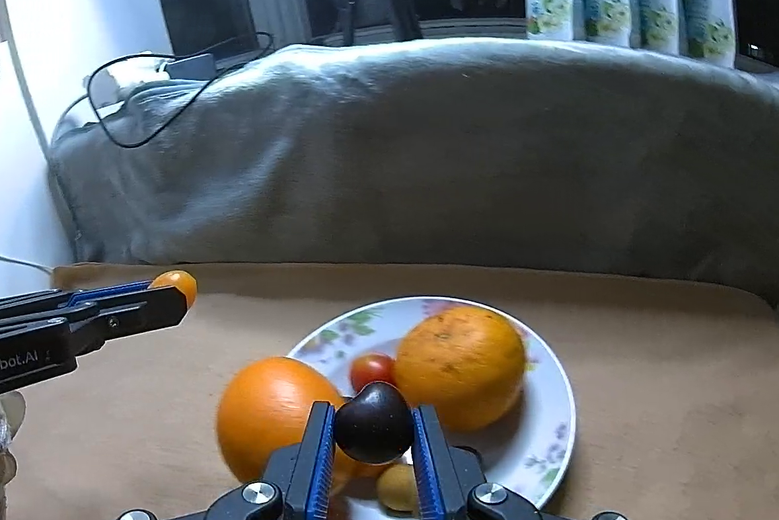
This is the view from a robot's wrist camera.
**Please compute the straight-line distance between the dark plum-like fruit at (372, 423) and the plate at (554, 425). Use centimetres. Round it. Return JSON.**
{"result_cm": 13}

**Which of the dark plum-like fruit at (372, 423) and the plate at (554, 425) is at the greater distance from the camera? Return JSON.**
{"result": "plate"}

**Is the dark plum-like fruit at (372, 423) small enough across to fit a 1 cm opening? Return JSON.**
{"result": false}

